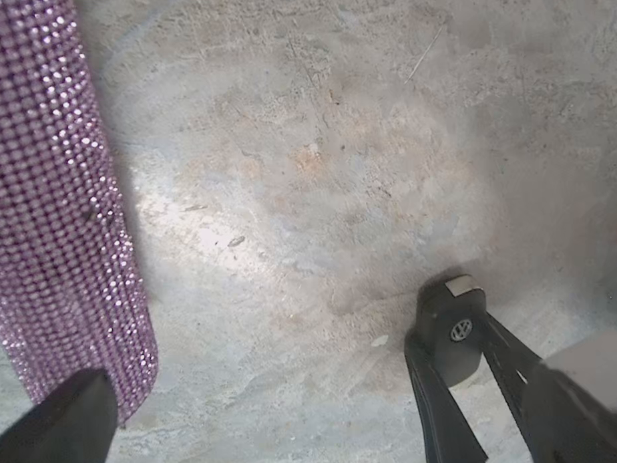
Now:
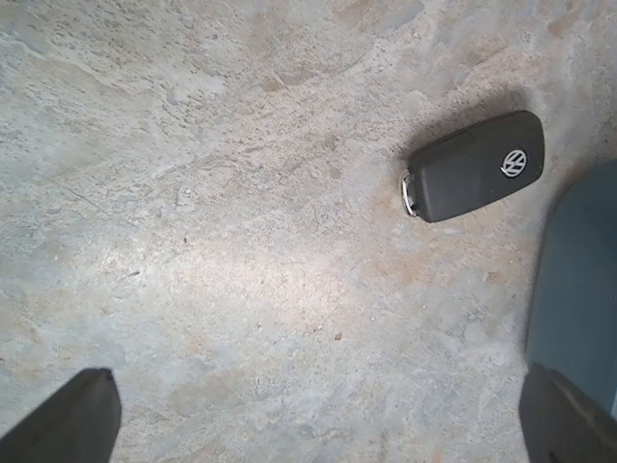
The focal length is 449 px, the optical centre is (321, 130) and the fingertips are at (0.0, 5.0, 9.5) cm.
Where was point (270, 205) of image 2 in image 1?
[598, 141]
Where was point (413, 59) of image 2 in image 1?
out of view
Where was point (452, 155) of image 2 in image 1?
out of view
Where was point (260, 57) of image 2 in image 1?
out of view
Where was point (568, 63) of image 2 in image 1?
out of view
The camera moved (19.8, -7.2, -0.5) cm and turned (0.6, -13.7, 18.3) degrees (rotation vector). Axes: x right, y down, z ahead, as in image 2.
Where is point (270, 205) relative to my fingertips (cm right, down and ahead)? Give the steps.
In image 1: (598, 141)
Lens distortion: small
Without the rotation = (598, 141) rotated by (-0.6, 13.7, -18.3) degrees = (761, 23)
Disparity in x = 761 - 270 = 491 px
Pixels from centre = 761 - 321 = 440 px
Depth = (focal length × move right - pixels from centre × move ahead) / disparity = (449 × 19.8 - 440 × (-0.5)) / 491 = (8890.2 - (-220)) / 491 = 9110.2 / 491 = 18.6 cm
Right of the camera ≈ -2.1 cm
Down from the camera ≈ 2.9 cm
From the fingertips = (right, down, depth) - fingertips = (-2.1, 2.9, 18.6) - (0.0, 5.0, 9.5) = (-2.1, -2.1, 9.1) cm
If I closed now, would that point be between the fingertips? no
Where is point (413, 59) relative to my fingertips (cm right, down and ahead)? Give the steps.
In image 1: out of view, so can't triangulate
Estimated depth ≈ 18.5 cm
Right of the camera ≈ 3.8 cm
Down from the camera ≈ -2.7 cm
From the fingertips = (right, down, depth) - fingertips = (3.8, -2.7, 18.5) - (0.0, 5.0, 9.5) = (3.8, -7.7, 9.0) cm
If I closed now, would that point be between the fingertips? no
